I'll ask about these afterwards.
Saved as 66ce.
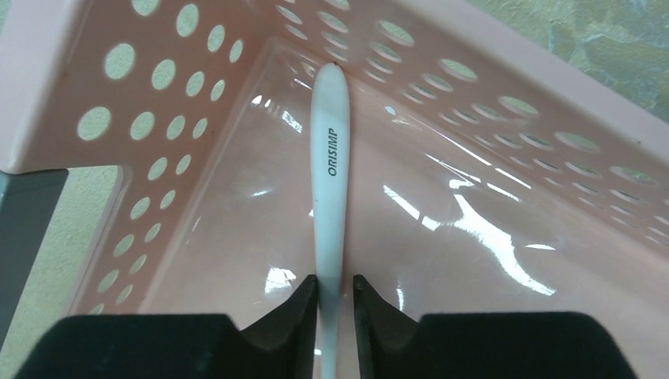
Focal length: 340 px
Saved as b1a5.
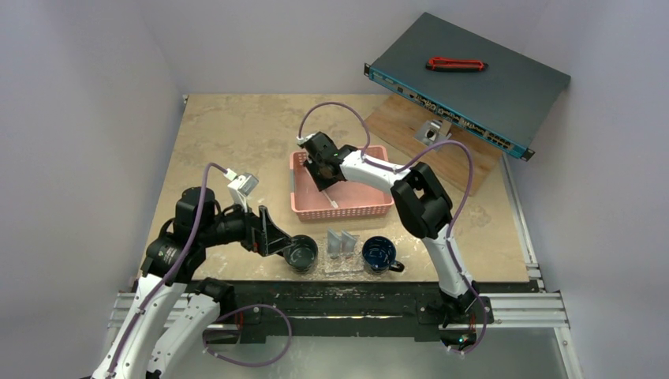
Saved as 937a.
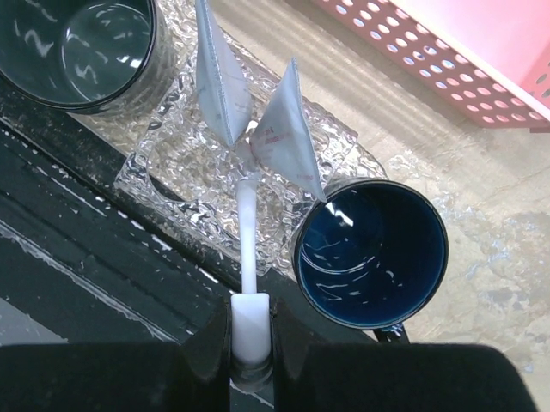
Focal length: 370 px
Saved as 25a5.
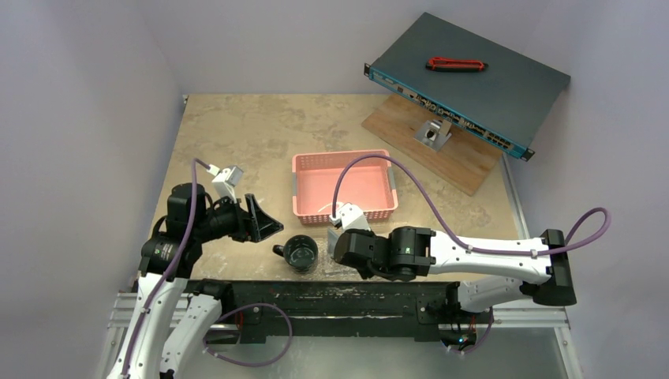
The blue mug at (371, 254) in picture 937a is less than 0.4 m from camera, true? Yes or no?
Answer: yes
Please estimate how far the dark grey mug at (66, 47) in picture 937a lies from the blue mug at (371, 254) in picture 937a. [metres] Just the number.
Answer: 0.265
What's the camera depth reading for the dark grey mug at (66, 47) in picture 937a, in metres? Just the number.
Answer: 0.250
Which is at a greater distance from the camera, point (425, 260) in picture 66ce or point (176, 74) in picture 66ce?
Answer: point (425, 260) in picture 66ce
